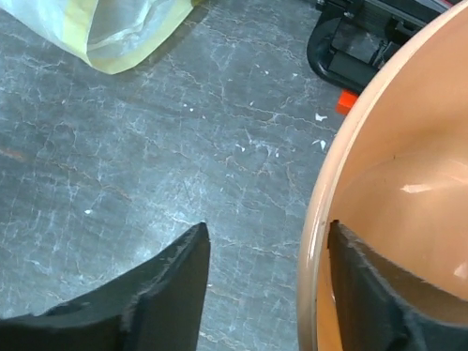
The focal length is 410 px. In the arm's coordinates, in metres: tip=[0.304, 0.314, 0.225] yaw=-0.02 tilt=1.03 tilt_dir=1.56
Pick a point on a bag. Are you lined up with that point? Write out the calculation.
Bag: at (104, 11)
Spot straight below the gripper: (275, 239)
Gap right in the image ~ -0.158 m
Gap up in the image ~ 0.208 m
Image right, in the arm's axes = (cos(yaw), sin(yaw)) = (cos(-0.02), sin(-0.02)) = (1.000, -0.020)
Image up, in the arm's axes = (-sin(yaw), cos(yaw)) = (0.020, 1.000)
Move = gap right * image right + gap up * image up = -0.158 * (1.000, -0.020) + 0.208 * (0.020, 1.000) = (-0.154, 0.211) m
Target = tip + move = (0.304, 0.314) + (-0.154, 0.211) = (0.150, 0.525) m
Length of the move = sqrt((-0.154)**2 + 0.211**2) = 0.261 m
Lined up (within 0.02 m)? 0.261 >= 0.02, so no
